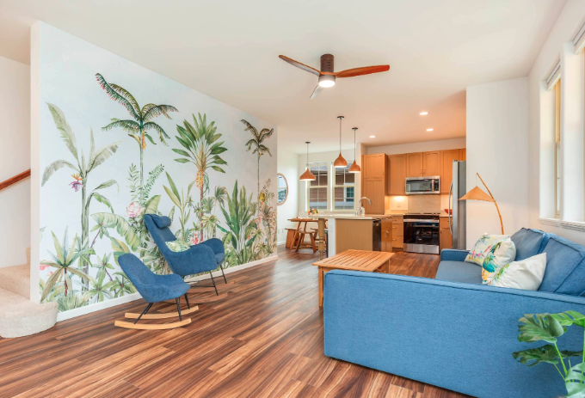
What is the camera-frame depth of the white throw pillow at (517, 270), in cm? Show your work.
Opposite edges: (493, 274), (544, 274)
Actual size parallel to the image plane: about 29.4 cm
Size in the image = 544 - 493 = 51 px
Focal length: about 300 px
Distance from the camera = focal length * actual size / size in the image = 300 * 29.4 / 51 = 172.9 cm
